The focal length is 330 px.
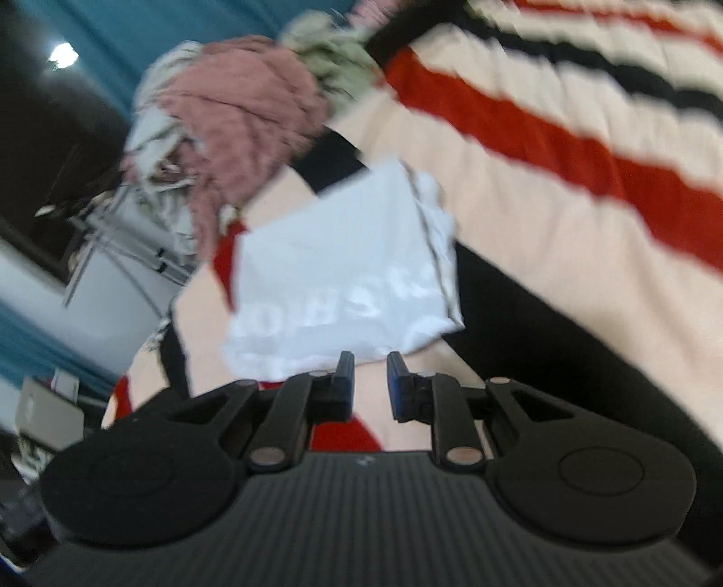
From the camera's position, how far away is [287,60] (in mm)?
903

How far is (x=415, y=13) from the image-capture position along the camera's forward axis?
0.819 meters

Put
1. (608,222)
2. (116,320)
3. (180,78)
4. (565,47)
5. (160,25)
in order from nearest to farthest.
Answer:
(608,222) < (565,47) < (180,78) < (160,25) < (116,320)

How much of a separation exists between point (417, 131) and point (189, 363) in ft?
1.527

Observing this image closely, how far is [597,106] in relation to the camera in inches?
10.87

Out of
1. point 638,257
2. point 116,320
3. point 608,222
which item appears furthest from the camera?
point 116,320

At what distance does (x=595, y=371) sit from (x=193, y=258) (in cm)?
127.3

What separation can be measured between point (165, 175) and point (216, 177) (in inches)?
7.12

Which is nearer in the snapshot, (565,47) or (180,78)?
(565,47)

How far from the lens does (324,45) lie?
978mm

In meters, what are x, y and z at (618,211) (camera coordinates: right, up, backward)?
(0.210, 0.054, -0.217)

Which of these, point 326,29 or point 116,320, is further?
point 116,320

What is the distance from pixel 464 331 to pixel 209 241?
40.49 inches

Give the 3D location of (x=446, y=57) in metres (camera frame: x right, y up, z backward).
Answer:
(0.129, 0.351, -0.442)

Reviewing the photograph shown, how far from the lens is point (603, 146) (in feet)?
0.832

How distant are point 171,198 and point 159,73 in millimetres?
481

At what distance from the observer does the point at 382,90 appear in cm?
49.3

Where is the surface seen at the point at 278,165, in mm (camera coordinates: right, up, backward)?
(-260, 331, -935)

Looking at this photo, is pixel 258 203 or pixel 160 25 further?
pixel 160 25

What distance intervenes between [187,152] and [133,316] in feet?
3.514

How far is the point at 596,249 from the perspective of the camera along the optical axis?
0.718ft

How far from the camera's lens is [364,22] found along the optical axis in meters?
1.023

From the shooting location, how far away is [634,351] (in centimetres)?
16.8
